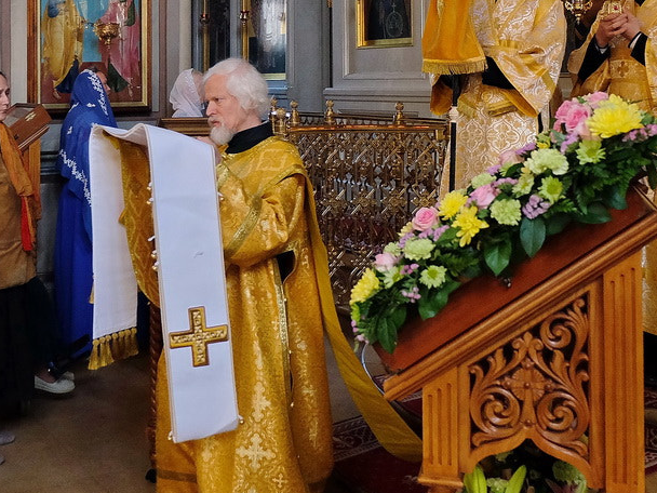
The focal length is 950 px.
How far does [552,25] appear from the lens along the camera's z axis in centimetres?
388

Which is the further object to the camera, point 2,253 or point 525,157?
point 2,253

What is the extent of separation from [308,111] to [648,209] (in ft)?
33.6

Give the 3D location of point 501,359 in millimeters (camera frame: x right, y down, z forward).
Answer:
(435, 282, 2446)

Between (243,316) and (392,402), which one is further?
(392,402)

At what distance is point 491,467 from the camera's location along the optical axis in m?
2.95

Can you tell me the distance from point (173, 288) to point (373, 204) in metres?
3.36

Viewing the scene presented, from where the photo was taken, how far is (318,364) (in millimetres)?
3308

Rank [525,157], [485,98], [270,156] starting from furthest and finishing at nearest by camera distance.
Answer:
1. [485,98]
2. [270,156]
3. [525,157]

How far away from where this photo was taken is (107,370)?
238 inches

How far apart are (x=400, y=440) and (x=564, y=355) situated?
108 cm

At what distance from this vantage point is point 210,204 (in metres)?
2.93

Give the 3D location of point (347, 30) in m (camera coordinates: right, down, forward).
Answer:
(0.22, -2.55, 11.13)

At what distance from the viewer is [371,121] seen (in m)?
7.69

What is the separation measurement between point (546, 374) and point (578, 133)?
61 cm

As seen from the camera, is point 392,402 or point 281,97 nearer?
point 392,402

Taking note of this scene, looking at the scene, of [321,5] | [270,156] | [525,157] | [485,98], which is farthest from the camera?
[321,5]

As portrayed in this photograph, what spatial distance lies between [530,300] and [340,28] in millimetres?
9267

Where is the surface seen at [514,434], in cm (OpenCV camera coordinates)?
(47, 47, 247)

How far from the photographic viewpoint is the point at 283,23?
12.5 metres

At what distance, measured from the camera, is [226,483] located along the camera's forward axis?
125 inches

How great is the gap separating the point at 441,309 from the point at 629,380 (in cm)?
47

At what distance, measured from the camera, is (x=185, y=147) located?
2.90 meters
